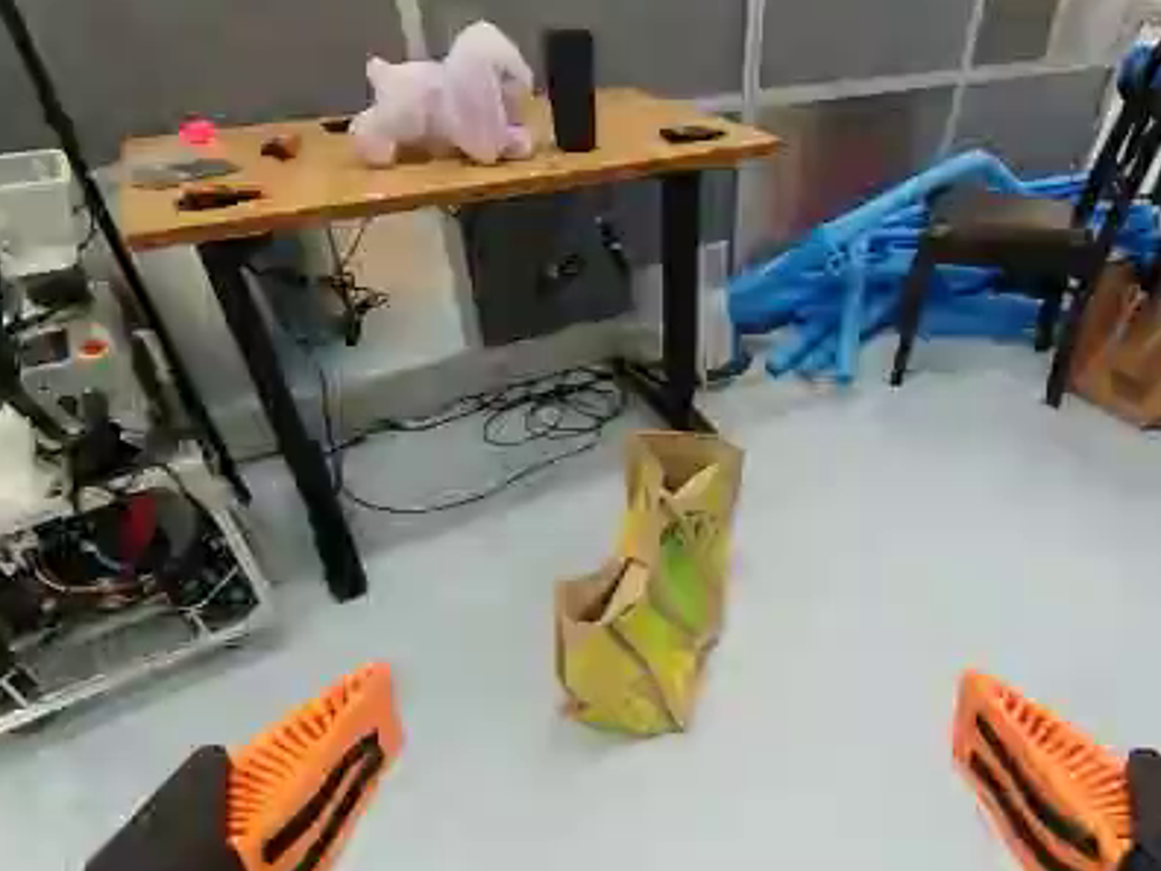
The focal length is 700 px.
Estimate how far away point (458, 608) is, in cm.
134.7
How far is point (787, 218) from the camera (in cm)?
219.0
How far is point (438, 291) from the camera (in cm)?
175.0
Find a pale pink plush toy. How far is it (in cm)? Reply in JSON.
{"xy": [447, 104], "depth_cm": 107.2}
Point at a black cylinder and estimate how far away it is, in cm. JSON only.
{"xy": [570, 92], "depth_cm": 111.9}
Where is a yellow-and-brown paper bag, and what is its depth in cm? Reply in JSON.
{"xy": [655, 593], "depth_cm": 107.7}
